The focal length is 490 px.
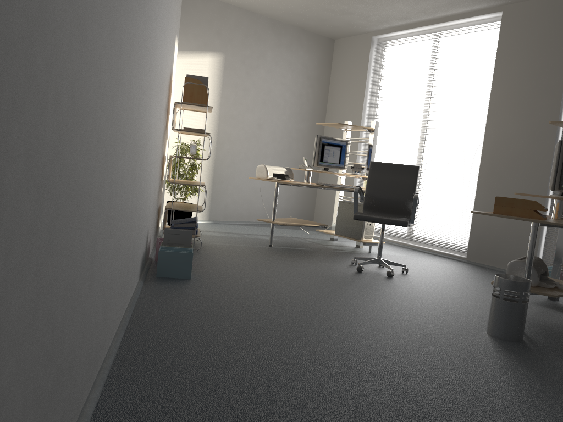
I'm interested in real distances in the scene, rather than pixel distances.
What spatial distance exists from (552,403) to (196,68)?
5.58 metres

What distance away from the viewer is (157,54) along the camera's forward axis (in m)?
3.06

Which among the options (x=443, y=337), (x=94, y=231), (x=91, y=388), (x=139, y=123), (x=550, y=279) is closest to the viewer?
(x=94, y=231)

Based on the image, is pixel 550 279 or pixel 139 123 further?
pixel 550 279

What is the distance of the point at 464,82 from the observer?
20.1ft

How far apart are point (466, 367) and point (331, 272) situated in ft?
6.56

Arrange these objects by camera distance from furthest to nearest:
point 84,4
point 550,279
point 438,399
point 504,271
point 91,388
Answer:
point 504,271 > point 550,279 > point 438,399 > point 91,388 > point 84,4

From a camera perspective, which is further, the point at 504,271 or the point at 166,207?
the point at 504,271

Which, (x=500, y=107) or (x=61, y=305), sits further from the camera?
(x=500, y=107)

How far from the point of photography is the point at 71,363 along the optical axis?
135cm

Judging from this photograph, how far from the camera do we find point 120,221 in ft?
6.79

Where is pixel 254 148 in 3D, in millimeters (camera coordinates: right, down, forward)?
(-390, -922, 7137)

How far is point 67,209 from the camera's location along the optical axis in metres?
1.15

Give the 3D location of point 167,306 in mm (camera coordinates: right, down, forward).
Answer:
(-666, 560, 2861)

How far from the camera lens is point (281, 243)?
569 centimetres

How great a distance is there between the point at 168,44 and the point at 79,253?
9.86ft

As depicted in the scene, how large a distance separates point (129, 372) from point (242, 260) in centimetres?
251

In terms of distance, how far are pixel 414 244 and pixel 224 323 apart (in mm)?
4393

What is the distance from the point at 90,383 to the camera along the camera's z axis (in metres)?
1.70

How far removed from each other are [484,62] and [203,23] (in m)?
3.56

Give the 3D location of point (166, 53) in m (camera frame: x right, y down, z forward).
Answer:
(-0.90, -1.24, 3.83)

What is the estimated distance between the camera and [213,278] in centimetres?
366

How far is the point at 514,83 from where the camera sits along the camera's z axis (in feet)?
17.8
